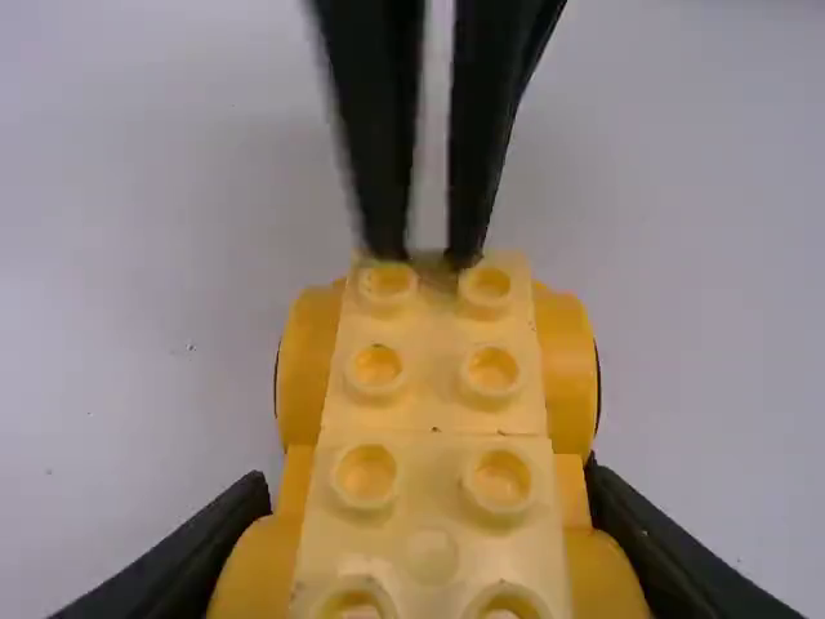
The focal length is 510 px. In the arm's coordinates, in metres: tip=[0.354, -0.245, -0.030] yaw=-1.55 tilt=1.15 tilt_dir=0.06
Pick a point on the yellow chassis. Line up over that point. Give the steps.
Yellow chassis: pixel (432, 445)
Where the gripper would land: (426, 497)
Error right in the picture ≈ 0.003 m
Error up in the picture ≈ -0.005 m, after correcting for the viewing angle (in raw pixels, the point is above the landing spot)
Picture right, in the arm's axes = (cos(yaw), sin(yaw)) = (cos(-1.55), sin(-1.55)) = (0.021, -1.000)
Picture up, in the arm's axes = (-sin(yaw), cos(yaw)) = (1.000, 0.021)
Move = error right * picture right + error up * picture up = 0.003 * (0.021, -1.000) + (-0.005) * (1.000, 0.021) = (-0.005, -0.003) m
New position = tip + move = (0.354, -0.245) + (-0.005, -0.003) = (0.349, -0.248) m
Length of the move = sqrt((-0.005)^2 + (-0.003)^2) = 0.006 m
Lined up before moving (within 0.02 m)? 0.006 < 0.02, so yes
